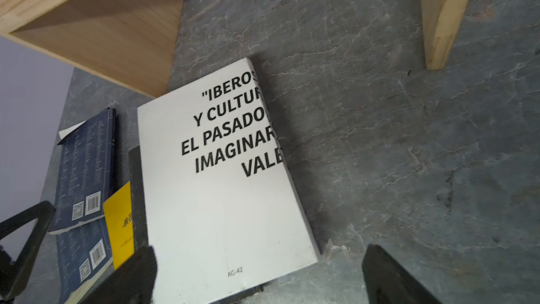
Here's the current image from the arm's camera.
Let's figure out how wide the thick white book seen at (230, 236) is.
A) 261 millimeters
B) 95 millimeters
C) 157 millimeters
C) 157 millimeters

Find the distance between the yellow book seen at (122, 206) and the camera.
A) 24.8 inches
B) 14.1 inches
B) 14.1 inches

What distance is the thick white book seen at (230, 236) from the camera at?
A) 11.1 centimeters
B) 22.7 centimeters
B) 22.7 centimeters

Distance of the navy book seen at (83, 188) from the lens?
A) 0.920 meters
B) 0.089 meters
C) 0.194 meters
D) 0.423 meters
D) 0.423 meters

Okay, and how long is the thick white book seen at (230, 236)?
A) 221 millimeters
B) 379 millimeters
A) 221 millimeters

